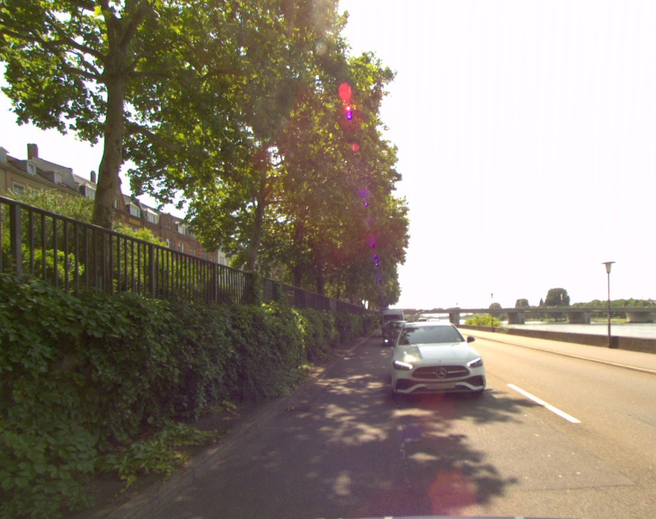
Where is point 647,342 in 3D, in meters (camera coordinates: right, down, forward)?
(12.44, 3.07, 13.02)

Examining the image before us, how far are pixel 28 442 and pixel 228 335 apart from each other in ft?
12.4

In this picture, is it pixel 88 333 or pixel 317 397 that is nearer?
pixel 88 333

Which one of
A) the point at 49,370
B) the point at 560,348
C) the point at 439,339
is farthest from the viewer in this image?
the point at 560,348

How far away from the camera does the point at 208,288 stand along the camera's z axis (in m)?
7.81

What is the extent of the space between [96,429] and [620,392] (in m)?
9.51

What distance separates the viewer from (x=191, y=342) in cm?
579

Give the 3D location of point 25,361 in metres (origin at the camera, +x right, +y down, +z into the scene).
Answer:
(-2.37, 0.85, 3.44)

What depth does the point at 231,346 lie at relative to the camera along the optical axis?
23.0 ft

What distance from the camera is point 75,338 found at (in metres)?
3.90

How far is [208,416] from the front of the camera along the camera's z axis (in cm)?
622

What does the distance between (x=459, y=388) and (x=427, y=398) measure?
2.50 feet

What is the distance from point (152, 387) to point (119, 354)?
798 millimetres

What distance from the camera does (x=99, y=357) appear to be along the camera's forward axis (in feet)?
13.7

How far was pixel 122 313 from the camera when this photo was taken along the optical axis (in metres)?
4.54

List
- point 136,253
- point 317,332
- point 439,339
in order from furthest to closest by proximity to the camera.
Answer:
point 317,332 > point 439,339 > point 136,253

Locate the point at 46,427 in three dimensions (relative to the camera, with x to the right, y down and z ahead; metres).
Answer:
(-2.52, 1.55, 3.80)

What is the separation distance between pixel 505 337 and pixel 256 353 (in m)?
24.2

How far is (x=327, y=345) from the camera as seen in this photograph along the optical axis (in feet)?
53.1

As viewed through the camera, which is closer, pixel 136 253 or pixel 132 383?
pixel 132 383

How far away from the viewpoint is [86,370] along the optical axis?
4.08 metres

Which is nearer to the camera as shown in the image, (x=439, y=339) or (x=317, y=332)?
(x=439, y=339)

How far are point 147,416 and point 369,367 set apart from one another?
8759 mm
